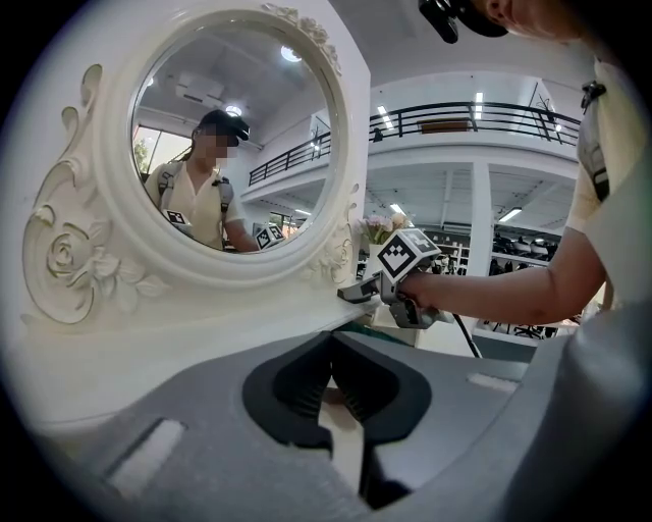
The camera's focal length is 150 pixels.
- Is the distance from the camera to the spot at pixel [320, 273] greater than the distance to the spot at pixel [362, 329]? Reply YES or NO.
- YES
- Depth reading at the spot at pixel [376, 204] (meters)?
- ~4.241 m
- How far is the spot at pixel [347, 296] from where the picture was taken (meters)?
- ~0.332 m
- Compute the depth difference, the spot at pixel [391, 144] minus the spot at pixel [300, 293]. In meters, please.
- ~1.754 m
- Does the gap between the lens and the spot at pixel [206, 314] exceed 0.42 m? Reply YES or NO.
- NO
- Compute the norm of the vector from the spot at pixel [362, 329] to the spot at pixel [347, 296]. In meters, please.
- ~0.087 m
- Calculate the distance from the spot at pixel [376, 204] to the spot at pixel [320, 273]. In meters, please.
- ~4.390 m
